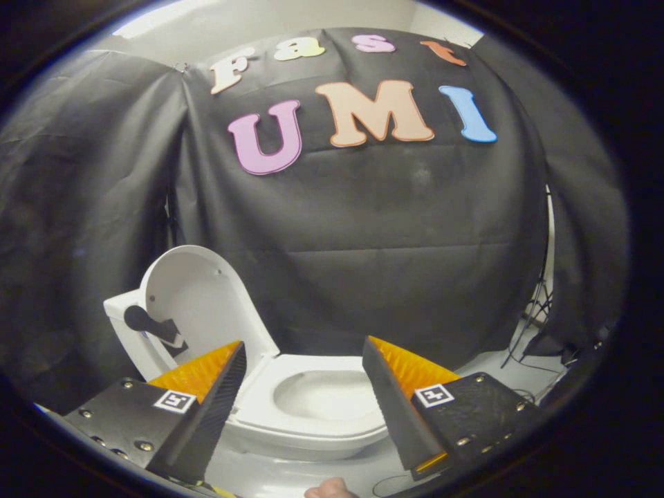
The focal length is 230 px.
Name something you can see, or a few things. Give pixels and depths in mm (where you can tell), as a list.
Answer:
- dark flush handle (146, 321)
- white toilet (299, 414)
- seat (264, 408): 377 mm
- black cloth wall (382, 228): 745 mm
- open bowl (326, 394): 500 mm

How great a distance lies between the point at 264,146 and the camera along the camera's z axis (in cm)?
77.5

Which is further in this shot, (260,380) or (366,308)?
(366,308)

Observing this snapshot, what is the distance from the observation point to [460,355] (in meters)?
0.734

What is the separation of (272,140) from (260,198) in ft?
0.887

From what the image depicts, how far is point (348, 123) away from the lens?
2.328 feet

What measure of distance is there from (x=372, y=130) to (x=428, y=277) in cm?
62.0

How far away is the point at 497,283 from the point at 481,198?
356 mm

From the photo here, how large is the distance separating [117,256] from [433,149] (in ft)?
3.758

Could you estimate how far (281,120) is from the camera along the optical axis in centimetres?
74.6

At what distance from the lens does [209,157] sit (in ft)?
2.593

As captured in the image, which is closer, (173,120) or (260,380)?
(260,380)

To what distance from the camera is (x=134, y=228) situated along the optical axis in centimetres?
53.7

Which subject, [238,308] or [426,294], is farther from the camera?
[426,294]

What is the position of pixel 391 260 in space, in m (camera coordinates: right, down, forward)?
(0.202, 0.042, 0.745)

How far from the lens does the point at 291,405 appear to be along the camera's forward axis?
45.8 centimetres

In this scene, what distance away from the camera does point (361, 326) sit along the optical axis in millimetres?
783

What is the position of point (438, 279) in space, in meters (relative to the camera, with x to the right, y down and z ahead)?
(0.368, 0.113, 0.716)
